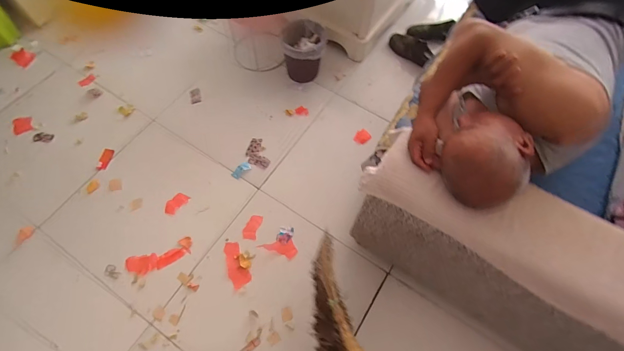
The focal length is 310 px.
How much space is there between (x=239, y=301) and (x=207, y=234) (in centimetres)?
29.0

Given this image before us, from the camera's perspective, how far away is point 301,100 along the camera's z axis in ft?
5.055

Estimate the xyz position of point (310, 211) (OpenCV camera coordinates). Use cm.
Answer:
(-0.7, 14.9, 128.5)

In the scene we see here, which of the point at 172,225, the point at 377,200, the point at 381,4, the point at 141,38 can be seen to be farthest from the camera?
the point at 141,38

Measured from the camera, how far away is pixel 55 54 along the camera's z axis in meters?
1.703

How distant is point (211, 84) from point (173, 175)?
539mm

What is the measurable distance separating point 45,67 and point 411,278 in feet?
6.917

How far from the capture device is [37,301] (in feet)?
3.693

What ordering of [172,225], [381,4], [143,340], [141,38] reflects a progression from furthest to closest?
[141,38]
[381,4]
[172,225]
[143,340]

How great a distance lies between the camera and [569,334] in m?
0.810

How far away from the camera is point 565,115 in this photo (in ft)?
2.218

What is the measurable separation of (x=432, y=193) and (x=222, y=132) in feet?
3.354

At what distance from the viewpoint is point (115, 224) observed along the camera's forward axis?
1.254 metres

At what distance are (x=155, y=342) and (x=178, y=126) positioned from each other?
894 mm

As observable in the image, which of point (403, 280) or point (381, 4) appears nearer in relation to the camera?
point (403, 280)

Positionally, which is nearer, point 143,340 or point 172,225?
point 143,340

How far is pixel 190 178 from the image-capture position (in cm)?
132.6

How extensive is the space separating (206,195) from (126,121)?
599mm

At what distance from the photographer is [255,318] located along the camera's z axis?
1092 millimetres

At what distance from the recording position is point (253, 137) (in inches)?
56.77

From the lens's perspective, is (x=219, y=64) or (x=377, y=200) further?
(x=219, y=64)

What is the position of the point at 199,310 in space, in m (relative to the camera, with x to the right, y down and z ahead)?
(-0.399, 0.478, 1.106)

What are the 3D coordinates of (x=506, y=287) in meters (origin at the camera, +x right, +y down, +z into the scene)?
(0.498, 0.287, 0.803)
